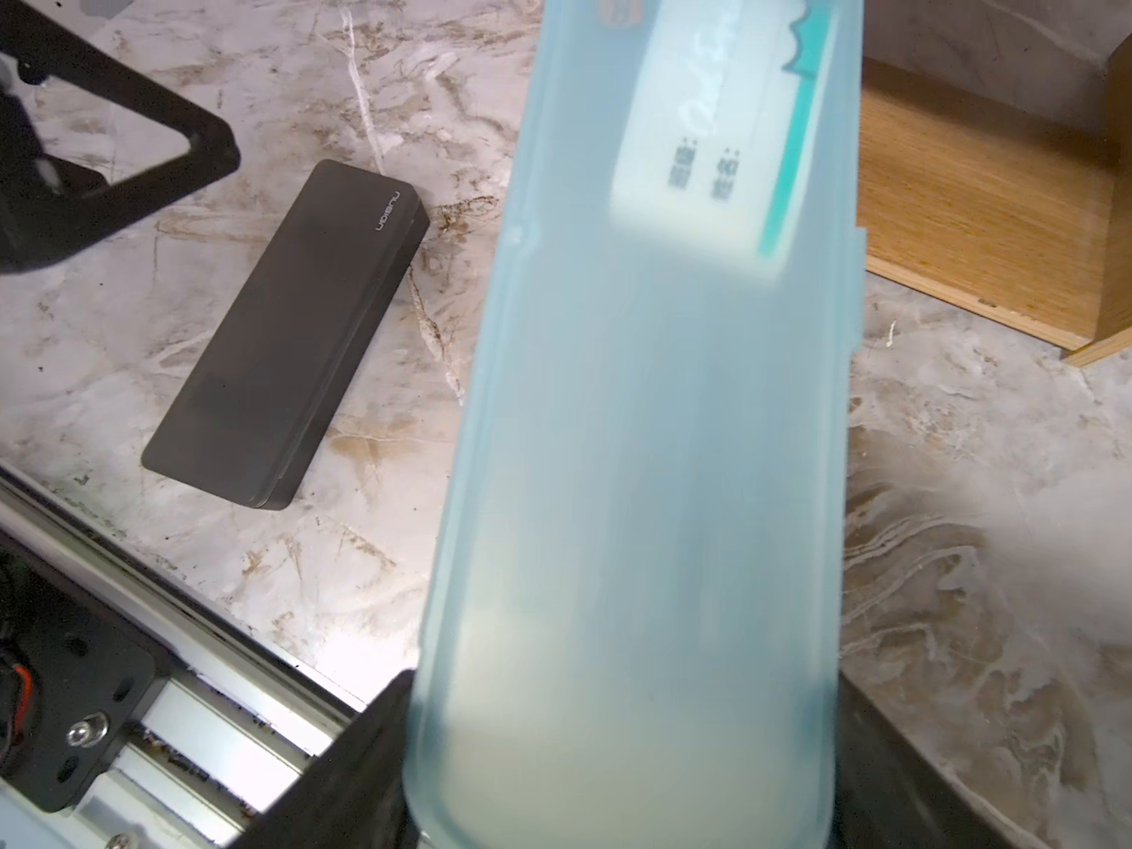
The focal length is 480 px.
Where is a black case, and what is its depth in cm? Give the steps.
Position in the image: (237, 437)
Endpoints: (209, 492), (369, 172)
Apparent size = √((369 − 209)² + (492 − 172)²) = 358 px
Actual size ≈ 19.4 cm
Distance from the camera = focal length × actual size ÷ apparent size = 480 × 19.4 ÷ 358 = 26.0 cm
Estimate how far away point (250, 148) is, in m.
0.336
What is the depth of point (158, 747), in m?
0.234
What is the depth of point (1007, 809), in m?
0.227
